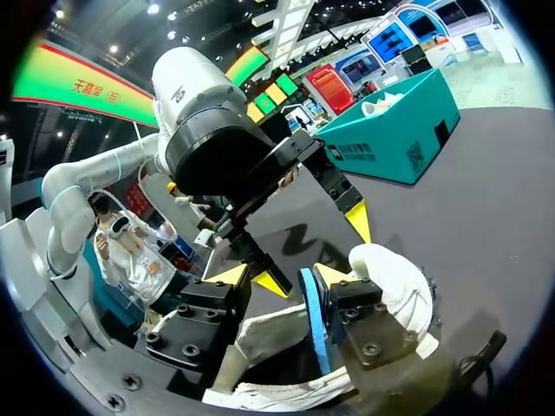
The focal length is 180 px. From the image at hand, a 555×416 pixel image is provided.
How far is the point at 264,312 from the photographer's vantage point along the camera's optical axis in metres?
0.276

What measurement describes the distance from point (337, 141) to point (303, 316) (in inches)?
16.21

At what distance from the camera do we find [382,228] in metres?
0.255

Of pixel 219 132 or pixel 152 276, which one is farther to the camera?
pixel 152 276

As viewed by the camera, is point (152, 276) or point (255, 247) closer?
point (255, 247)

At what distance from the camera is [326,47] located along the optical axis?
6105 millimetres

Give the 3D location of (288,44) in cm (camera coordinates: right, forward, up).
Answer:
(29.5, 583.0, 667.7)

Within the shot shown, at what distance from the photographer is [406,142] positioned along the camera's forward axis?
0.247 m

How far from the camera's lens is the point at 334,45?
5952 mm

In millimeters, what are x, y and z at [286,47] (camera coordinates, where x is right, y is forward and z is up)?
(221, 5941, 6602)

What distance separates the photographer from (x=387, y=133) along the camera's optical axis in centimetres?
25.0

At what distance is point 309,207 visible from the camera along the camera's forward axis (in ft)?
1.688

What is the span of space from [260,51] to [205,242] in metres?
7.306

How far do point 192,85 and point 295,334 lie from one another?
26.5 cm

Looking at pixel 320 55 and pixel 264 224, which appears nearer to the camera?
pixel 264 224

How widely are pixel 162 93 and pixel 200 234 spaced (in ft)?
6.593

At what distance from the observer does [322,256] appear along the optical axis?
12.11 inches

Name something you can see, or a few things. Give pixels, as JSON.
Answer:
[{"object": "insole", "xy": [312, 316]}]
